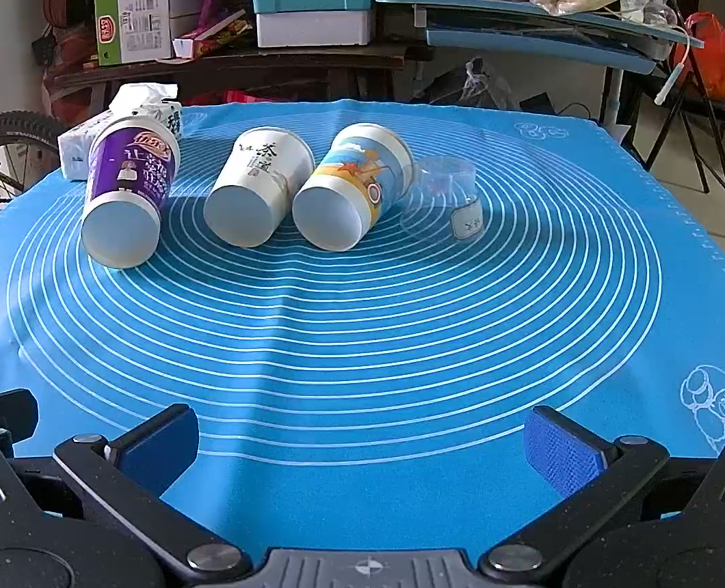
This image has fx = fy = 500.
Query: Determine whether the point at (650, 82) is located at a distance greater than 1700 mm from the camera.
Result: no
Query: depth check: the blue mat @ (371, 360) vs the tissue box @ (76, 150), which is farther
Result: The farther one is the tissue box.
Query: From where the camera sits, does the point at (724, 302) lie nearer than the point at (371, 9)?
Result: yes
